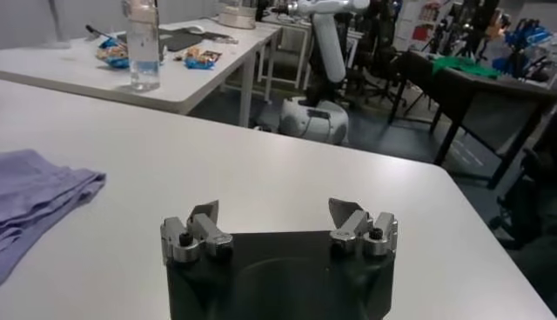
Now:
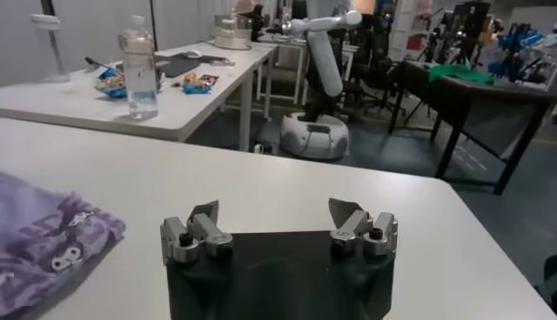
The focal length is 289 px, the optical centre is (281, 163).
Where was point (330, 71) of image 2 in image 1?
[334, 56]
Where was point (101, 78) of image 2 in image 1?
[102, 47]
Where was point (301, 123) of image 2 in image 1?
[302, 108]
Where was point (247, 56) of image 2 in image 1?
[251, 36]
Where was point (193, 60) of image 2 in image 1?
[196, 36]
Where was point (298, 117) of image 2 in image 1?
[299, 102]
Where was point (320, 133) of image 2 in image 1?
[320, 118]
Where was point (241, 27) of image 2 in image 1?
[246, 5]
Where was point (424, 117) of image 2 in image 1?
[424, 109]
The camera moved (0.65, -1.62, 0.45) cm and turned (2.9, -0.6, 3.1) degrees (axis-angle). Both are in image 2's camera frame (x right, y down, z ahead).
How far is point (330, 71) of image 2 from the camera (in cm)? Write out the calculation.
Match in image 1: (334, 56)
Lens distortion: small
Without the rotation = (334, 56) rotated by (-2.9, 0.6, -3.1) degrees = (331, 69)
Disparity in y = 69 - 71 = -2 px, too small to triangulate
Depth ≈ 210.7 cm
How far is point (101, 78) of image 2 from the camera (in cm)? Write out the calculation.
Match in image 1: (102, 47)
Lens distortion: small
Without the rotation = (102, 47) rotated by (-2.9, 0.6, -3.1) degrees = (104, 74)
Disparity in y = 74 - 78 = -4 px, too small to triangulate
Depth ≈ 97.6 cm
